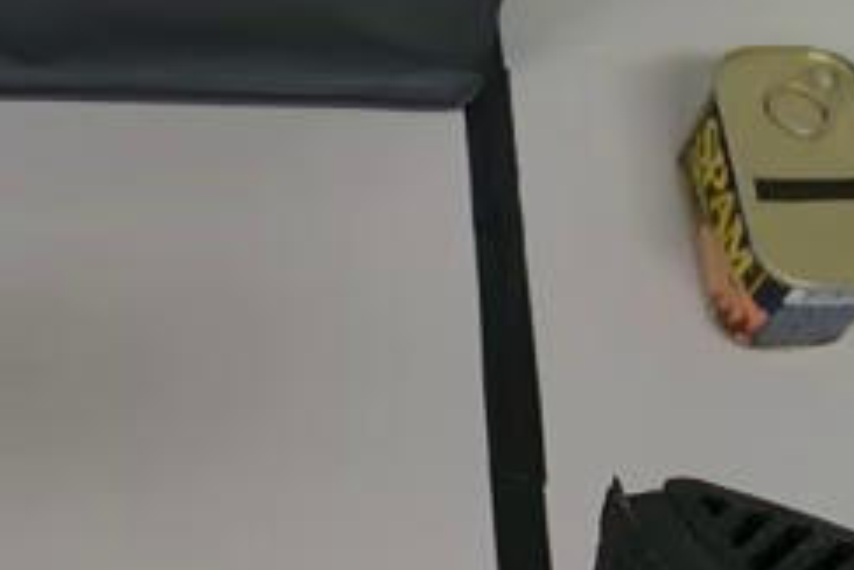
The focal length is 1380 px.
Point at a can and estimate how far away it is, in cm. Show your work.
Location: (799, 218)
Edge pixels: (760, 49), (826, 339)
Size in pixels = √((826 − 760)² + (339 − 49)²) = 297 px
Physical size ≈ 10.8 cm
Distance = focal length × physical size / size in pixels = 1380 × 10.8 / 297 = 50.2 cm
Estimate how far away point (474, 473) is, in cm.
47.5
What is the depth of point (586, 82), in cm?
54.9
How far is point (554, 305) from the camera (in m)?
0.503
